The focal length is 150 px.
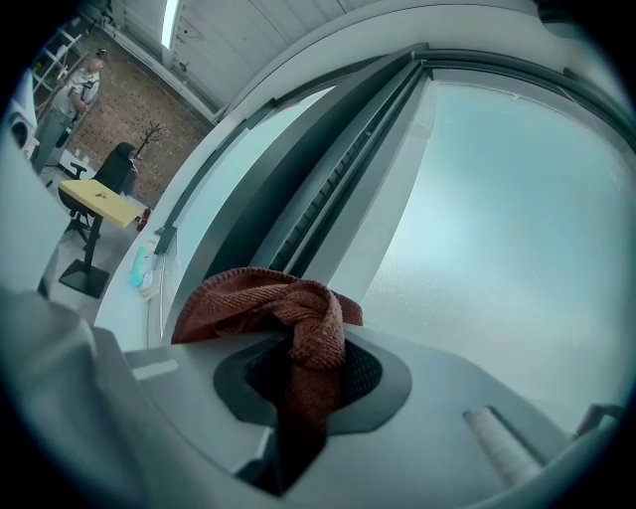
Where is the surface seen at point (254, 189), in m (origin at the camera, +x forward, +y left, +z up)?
(0.135, 0.062, 0.058)

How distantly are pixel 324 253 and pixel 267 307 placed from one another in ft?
0.293

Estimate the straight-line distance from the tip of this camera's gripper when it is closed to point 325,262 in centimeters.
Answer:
7.2

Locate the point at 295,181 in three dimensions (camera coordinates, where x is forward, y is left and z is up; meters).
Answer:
(0.149, 0.024, 0.071)

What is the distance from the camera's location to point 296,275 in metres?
0.146

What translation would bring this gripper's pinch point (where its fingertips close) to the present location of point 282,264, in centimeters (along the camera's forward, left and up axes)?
(3.0, 2.6, 3.8)

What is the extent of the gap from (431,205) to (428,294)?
0.356ft

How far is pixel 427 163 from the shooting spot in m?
0.177

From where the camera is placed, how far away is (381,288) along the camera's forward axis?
0.501 feet

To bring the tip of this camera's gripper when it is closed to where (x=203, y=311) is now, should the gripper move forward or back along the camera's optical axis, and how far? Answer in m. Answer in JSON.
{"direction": "back", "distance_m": 0.035}

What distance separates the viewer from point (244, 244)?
0.136 meters

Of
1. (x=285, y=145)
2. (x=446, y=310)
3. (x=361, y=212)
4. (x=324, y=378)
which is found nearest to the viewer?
(x=324, y=378)

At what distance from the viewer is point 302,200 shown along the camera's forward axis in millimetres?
137

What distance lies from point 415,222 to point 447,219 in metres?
0.038

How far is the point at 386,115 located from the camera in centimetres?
16.5

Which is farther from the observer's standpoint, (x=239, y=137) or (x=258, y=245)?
(x=239, y=137)

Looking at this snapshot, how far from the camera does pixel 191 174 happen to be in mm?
1773

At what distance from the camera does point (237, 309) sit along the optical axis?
0.248ft

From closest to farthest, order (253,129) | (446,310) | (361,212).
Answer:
(446,310) < (361,212) < (253,129)

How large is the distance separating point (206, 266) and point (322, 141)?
184 mm

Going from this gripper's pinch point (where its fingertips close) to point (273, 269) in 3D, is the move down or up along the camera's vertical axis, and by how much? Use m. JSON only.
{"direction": "up", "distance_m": 0.034}

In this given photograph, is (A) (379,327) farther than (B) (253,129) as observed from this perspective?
No

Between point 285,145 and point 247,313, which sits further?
point 285,145

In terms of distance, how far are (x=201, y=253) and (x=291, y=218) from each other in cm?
11.6

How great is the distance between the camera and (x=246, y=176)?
0.551 feet

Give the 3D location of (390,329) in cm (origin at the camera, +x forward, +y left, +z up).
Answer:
(13.1, -7.2, -8.0)

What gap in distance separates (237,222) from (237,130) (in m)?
2.157
